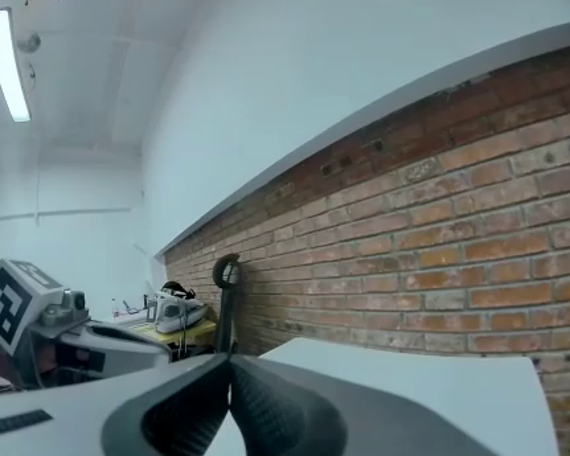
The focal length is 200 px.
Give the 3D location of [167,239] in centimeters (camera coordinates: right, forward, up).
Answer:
(-104.0, 158.7, -8.3)

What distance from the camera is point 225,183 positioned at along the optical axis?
0.915 m

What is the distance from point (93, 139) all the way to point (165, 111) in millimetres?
1329

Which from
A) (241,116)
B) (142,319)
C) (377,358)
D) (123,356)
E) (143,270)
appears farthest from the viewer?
(143,270)

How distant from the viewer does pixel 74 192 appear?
1.644 meters

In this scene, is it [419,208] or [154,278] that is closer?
[419,208]

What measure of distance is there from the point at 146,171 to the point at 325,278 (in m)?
2.614

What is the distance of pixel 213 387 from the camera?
0.074 meters

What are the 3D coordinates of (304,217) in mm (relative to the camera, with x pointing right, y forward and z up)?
(76, 782, 41)

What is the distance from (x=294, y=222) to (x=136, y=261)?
7.290ft

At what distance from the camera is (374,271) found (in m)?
0.598

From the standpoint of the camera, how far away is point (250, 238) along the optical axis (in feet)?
3.299

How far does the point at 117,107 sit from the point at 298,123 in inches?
92.68

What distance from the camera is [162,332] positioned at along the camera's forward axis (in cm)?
94.2

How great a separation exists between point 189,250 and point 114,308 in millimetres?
1319

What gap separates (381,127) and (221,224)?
96.3 centimetres

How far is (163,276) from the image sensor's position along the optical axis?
2.127 m

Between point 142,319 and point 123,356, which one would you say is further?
point 142,319

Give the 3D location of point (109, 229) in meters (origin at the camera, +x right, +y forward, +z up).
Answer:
(-2.099, 1.863, 0.059)

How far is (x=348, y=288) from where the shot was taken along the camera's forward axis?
0.654 meters

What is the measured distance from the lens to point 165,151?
61.77 inches

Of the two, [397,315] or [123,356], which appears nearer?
[123,356]

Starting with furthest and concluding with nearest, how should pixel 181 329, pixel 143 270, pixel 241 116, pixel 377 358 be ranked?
1. pixel 143 270
2. pixel 181 329
3. pixel 241 116
4. pixel 377 358
